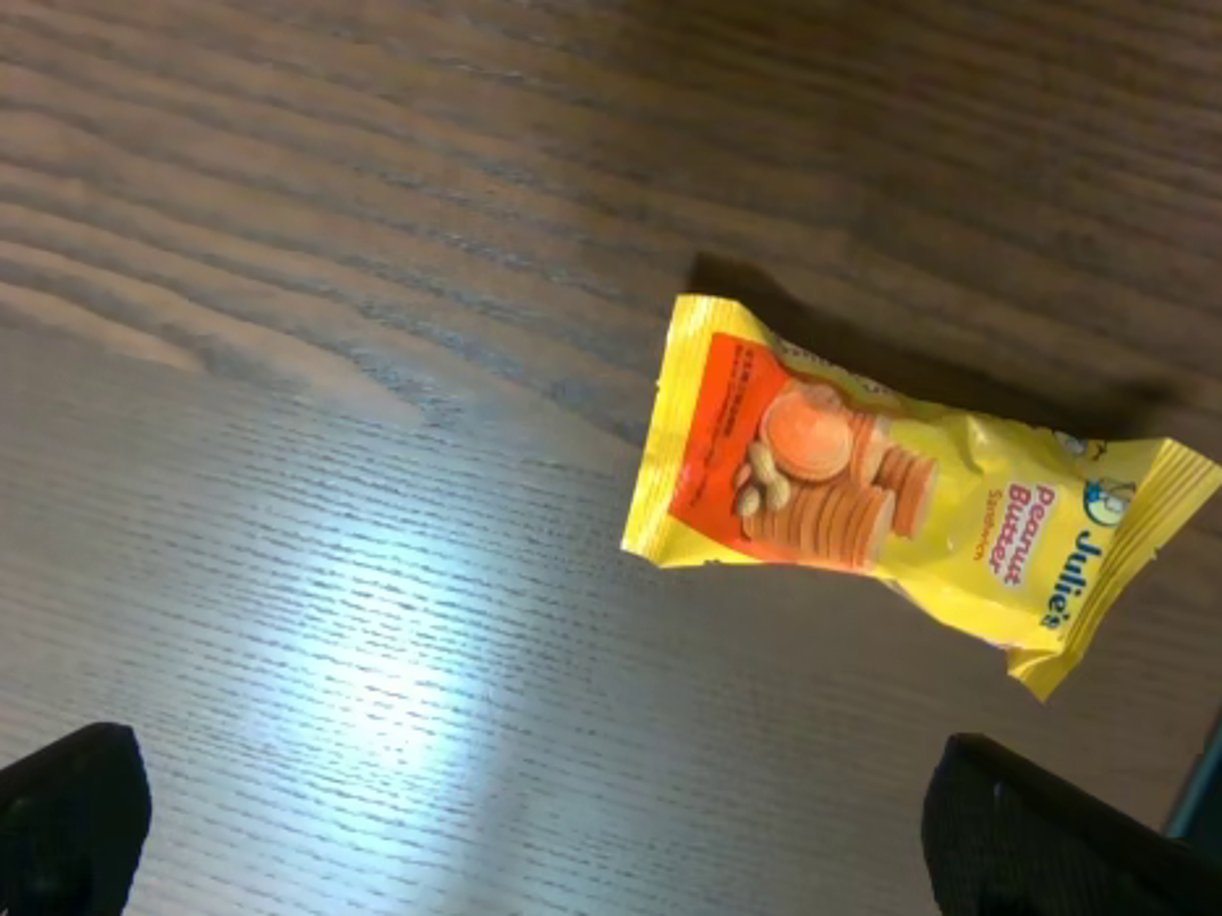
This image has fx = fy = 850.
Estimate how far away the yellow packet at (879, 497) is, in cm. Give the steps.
Real span ≈ 11.3 cm
Edges: (651, 425), (1130, 577)
Span in the image = √((1130 - 651)² + (577 - 425)²) = 503 px
Depth = focal length × real span / span in the image = 850 × 11.3 / 503 = 19.1 cm
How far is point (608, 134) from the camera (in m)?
0.20
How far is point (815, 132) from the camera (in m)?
0.20
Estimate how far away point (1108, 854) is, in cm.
6.6
